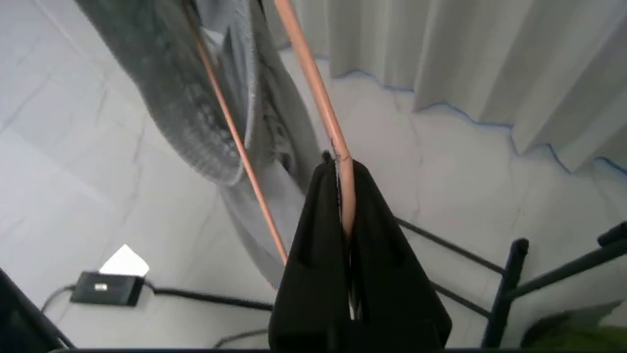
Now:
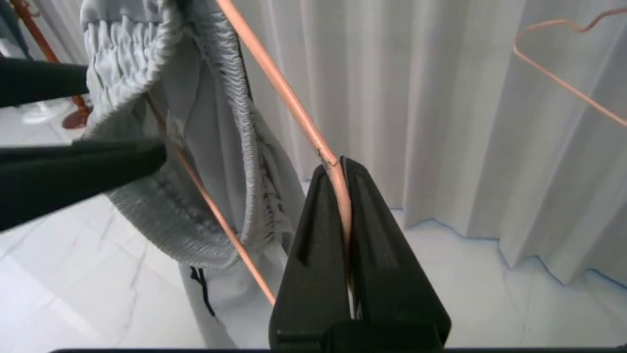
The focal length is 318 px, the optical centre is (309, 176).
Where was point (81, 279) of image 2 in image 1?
[84, 153]
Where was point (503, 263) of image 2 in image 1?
[511, 149]
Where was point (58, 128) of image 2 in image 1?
out of view
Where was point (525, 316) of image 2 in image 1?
[523, 200]
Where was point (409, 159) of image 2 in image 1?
[431, 29]
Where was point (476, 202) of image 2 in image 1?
[498, 83]
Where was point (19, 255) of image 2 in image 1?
[17, 128]
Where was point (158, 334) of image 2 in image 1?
[165, 204]
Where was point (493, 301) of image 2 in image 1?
[494, 185]
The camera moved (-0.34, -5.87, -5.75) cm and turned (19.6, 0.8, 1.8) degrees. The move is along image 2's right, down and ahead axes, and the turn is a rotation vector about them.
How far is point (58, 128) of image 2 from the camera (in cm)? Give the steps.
Match in image 1: out of view, so can't triangulate
Depth by eye ≈ 244.9 cm
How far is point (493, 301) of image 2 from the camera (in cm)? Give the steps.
Match in image 1: (494, 185)
Lens distortion: small
With the camera's turn undone = (494, 185) rotated by (-19.6, -0.8, -1.8) degrees = (502, 293)
Parallax in x = 502 - 493 = 9 px, too small to triangulate
Depth by eye ≈ 111.5 cm
